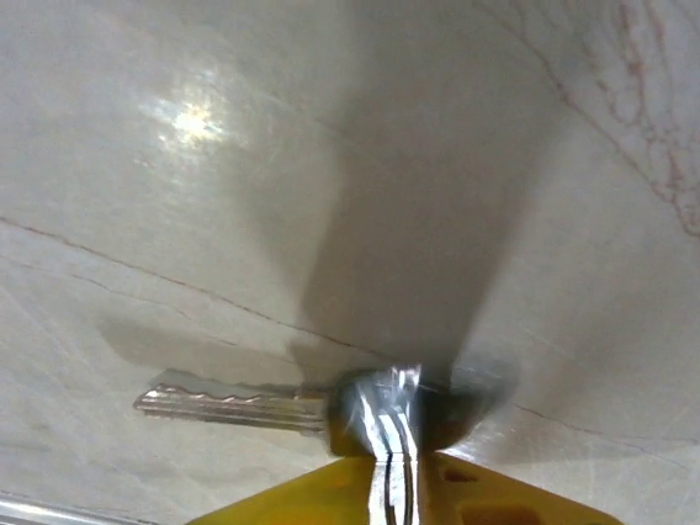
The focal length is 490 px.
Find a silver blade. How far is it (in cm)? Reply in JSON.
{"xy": [181, 394], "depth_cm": 8.5}
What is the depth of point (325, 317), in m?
0.070
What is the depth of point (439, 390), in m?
0.080
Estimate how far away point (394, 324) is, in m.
0.070
